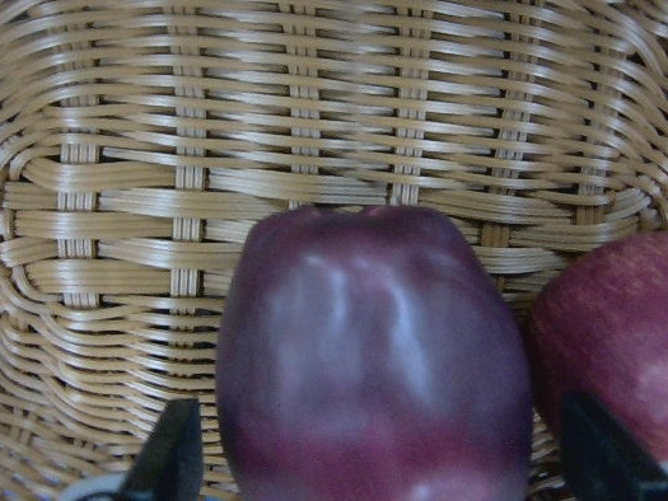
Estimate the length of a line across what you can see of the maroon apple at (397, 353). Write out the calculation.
Physical span ≈ 7.3 cm
Edges: (218, 353), (524, 353)
Apparent span = 524 - 218 = 306 px
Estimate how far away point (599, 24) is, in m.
0.174
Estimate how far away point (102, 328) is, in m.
0.184
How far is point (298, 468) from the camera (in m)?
0.124
